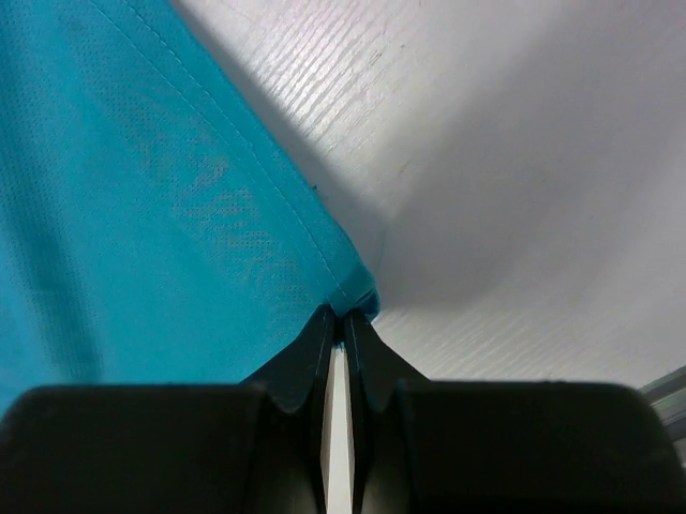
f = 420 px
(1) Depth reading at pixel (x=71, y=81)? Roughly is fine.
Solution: roughly 13 centimetres
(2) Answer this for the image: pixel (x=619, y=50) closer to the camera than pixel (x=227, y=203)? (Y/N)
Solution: Y
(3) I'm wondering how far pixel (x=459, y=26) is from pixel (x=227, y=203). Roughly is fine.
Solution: roughly 8 centimetres
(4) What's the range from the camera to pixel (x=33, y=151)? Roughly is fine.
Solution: roughly 14 centimetres
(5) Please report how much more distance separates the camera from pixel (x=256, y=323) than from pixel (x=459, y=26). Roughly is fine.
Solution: roughly 5 centimetres
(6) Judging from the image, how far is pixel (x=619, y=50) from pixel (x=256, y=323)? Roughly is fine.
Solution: roughly 14 centimetres
